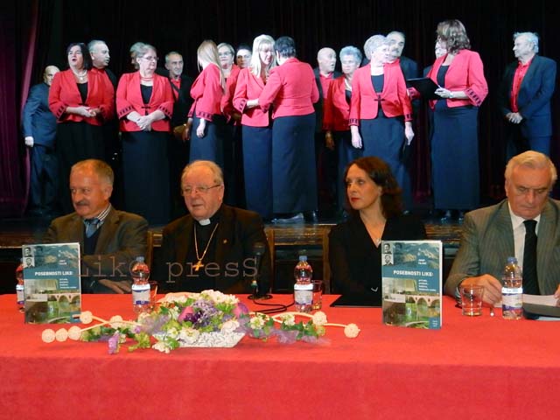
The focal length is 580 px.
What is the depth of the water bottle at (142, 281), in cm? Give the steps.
Edge pixels: (141, 255), (140, 312)
True span across the view ≈ 21.3 cm
Span in pixels = √((141 − 140)² + (312 − 255)²) = 57 px
Distance = focal length × true span ÷ span in pixels = 580 × 21.3 ÷ 57 = 216.7 cm
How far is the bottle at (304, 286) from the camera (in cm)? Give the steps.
Edge pixels: (304, 254), (302, 312)
True span across the view ≈ 20.4 cm
Span in pixels = √((304 − 302)² + (312 − 254)²) = 58 px
Distance = focal length × true span ÷ span in pixels = 580 × 20.4 ÷ 58 = 204.0 cm
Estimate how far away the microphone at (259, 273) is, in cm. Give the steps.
Edge pixels: (259, 241), (259, 299)
True span across the view ≈ 24.3 cm
Span in pixels = 299 − 241 = 58 px
Distance = focal length × true span ÷ span in pixels = 580 × 24.3 ÷ 58 = 243.0 cm
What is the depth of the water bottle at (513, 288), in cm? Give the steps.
Edge pixels: (512, 256), (511, 319)
True span across the view ≈ 20.1 cm
Span in pixels = √((512 − 511)² + (319 − 256)²) = 63 px
Distance = focal length × true span ÷ span in pixels = 580 × 20.1 ÷ 63 = 185.0 cm
